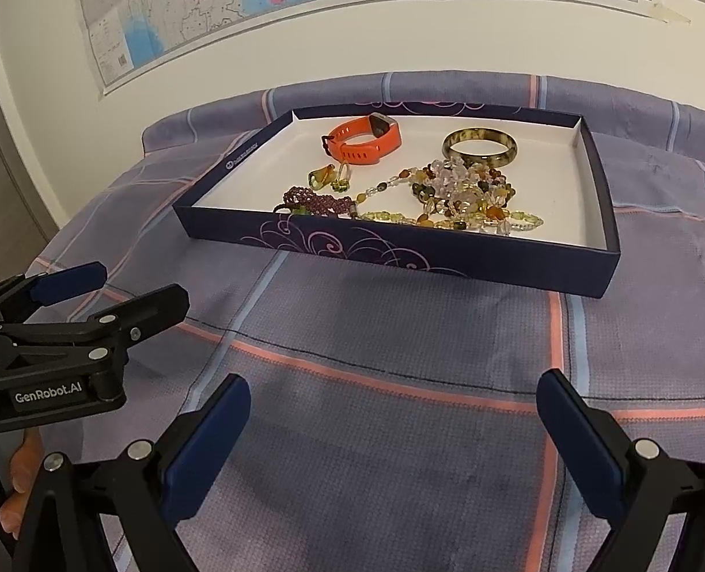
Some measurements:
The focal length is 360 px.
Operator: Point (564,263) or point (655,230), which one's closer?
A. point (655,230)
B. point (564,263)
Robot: B.
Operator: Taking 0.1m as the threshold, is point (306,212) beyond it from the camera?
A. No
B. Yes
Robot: B.
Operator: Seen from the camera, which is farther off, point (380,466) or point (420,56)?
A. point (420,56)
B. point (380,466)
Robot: A.
